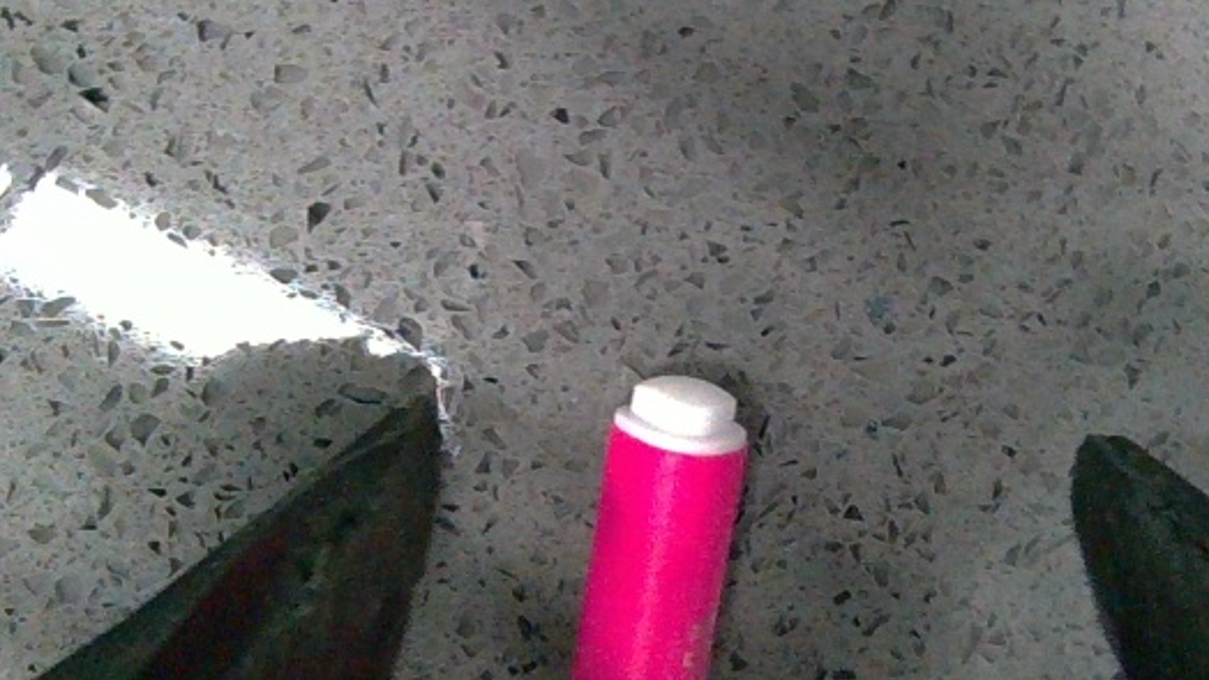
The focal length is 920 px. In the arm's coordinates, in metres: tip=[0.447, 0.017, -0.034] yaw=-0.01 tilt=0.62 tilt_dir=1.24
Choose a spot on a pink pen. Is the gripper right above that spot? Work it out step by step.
Pink pen: at (656, 595)
Where the gripper would land: (757, 454)
Error right in the picture: about -0.011 m
Error up in the picture: about -0.014 m
Picture right, in the arm's axes = (cos(yaw), sin(yaw)) = (cos(-0.01), sin(-0.01)) = (1.000, -0.010)
Picture up, in the arm's axes = (-sin(yaw), cos(yaw)) = (0.010, 1.000)
Move = error right * picture right + error up * picture up = -0.011 * (1.000, -0.010) + (-0.014) * (0.010, 1.000) = (-0.011, -0.014) m
New position = tip + move = (0.447, 0.017) + (-0.011, -0.014) = (0.436, 0.003) m
Distance to move = sqrt((-0.011)^2 + (-0.014)^2) = 0.018 m
Lined up (within 0.02 m)? 0.018 < 0.02, so yes
